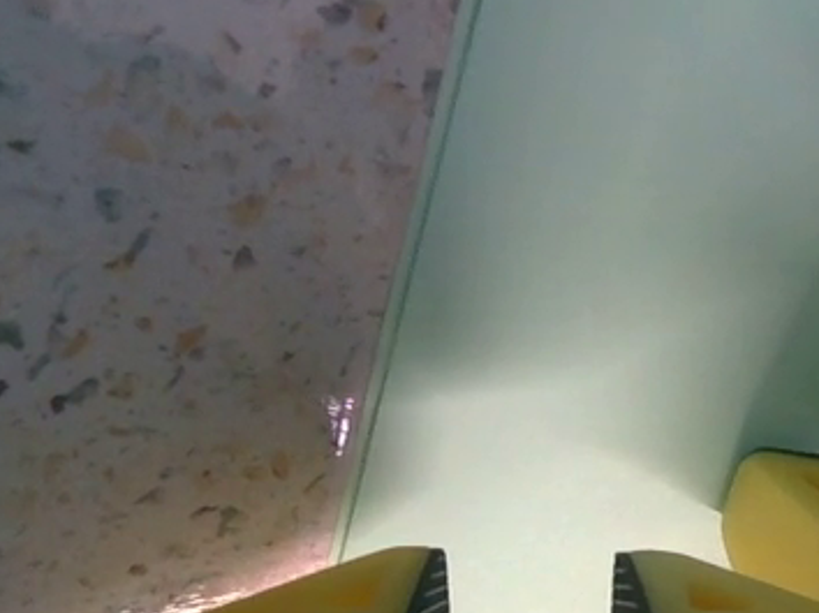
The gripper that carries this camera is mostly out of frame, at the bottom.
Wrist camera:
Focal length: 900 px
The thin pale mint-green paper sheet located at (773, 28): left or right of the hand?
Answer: right
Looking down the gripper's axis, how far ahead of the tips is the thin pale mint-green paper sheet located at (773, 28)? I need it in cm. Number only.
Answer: 3.9
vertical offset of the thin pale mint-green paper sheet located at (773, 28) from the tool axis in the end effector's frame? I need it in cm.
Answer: 4.9 up
